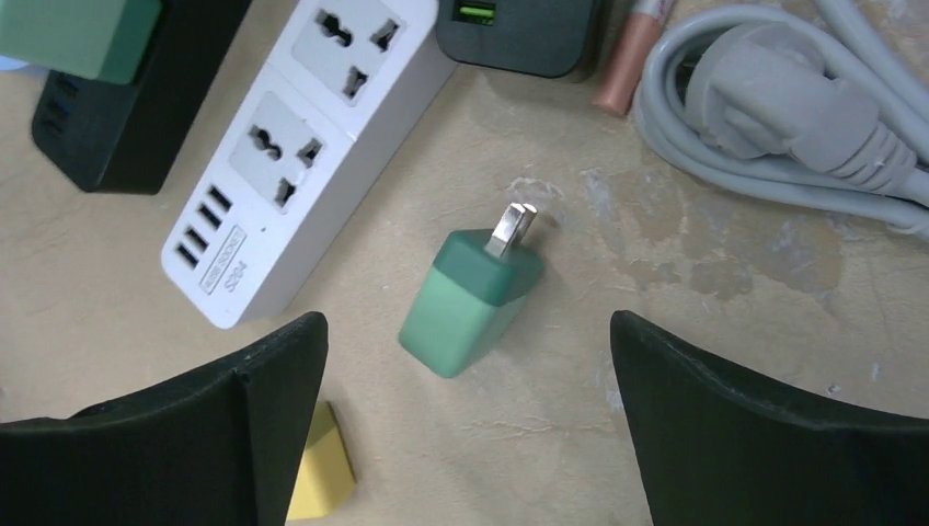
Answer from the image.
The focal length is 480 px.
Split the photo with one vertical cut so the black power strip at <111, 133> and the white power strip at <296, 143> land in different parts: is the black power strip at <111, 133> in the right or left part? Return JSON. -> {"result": "left"}
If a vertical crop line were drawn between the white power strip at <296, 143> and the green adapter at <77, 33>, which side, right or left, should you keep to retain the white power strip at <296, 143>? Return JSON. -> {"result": "right"}
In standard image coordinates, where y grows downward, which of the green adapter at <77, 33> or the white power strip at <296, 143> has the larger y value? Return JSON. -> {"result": "the white power strip"}
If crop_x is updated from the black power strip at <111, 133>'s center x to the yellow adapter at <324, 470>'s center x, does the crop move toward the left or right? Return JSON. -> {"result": "right"}
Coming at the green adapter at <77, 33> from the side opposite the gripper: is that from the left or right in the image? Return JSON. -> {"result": "left"}
